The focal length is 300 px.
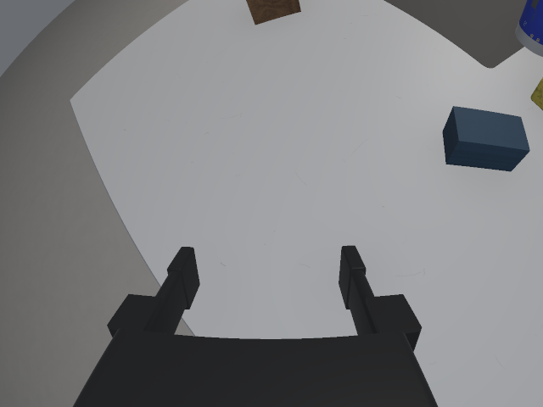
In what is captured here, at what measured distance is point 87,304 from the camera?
0.920 meters

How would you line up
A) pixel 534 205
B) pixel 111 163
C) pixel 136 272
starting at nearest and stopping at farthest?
1. pixel 534 205
2. pixel 111 163
3. pixel 136 272

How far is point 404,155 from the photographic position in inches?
7.52

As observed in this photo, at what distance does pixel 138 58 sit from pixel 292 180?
28.0 centimetres

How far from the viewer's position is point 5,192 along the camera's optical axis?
1377 millimetres

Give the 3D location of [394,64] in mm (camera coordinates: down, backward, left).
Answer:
(-123, -223, -106)

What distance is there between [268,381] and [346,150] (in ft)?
0.553

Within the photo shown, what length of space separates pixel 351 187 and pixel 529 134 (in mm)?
163

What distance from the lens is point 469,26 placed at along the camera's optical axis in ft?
0.731

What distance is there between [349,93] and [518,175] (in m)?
0.150

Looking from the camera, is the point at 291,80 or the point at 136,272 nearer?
the point at 291,80

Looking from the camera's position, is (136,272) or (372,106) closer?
(372,106)

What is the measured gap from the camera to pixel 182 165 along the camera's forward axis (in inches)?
9.21

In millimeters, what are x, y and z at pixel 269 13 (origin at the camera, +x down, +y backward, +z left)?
(-207, -275, 5)

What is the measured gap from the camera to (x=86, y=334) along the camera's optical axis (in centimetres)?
87.7

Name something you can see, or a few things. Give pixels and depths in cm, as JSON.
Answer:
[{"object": "block", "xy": [484, 139], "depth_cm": 14.9}]

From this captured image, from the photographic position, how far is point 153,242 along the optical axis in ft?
0.703

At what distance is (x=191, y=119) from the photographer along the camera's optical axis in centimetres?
25.1
